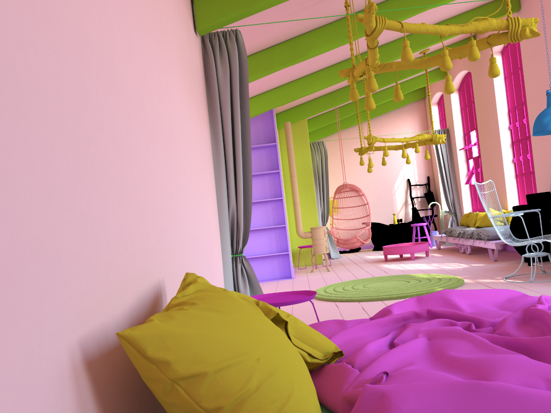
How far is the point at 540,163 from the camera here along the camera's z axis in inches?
331

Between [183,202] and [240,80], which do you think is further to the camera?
[240,80]

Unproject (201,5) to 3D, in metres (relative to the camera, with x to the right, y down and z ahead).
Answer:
(-0.61, -1.66, 4.59)

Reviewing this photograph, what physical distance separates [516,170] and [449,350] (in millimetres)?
8433

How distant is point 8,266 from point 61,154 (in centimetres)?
47

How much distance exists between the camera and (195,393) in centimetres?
158

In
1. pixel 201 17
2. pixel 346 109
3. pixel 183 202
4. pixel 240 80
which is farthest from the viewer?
pixel 346 109

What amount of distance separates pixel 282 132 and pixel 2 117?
10447mm

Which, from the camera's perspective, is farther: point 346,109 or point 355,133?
point 355,133

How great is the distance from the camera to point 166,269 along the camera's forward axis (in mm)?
2670

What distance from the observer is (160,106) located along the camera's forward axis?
297cm

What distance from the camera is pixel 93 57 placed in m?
1.97

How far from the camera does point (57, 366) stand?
1.40 m

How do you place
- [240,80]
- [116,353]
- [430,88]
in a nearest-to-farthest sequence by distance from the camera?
[116,353]
[240,80]
[430,88]

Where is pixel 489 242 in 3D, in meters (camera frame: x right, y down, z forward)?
(3.39, 0.57, 8.70)

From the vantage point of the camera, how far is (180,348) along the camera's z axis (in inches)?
62.4

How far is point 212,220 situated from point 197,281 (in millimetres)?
2168

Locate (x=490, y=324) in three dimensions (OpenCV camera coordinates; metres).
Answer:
(1.05, 0.57, 2.65)

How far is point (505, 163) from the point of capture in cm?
988

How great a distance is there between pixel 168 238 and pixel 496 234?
7.24m

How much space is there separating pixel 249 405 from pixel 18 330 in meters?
0.70

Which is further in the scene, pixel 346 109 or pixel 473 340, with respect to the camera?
pixel 346 109

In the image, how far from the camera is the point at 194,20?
4.72 m
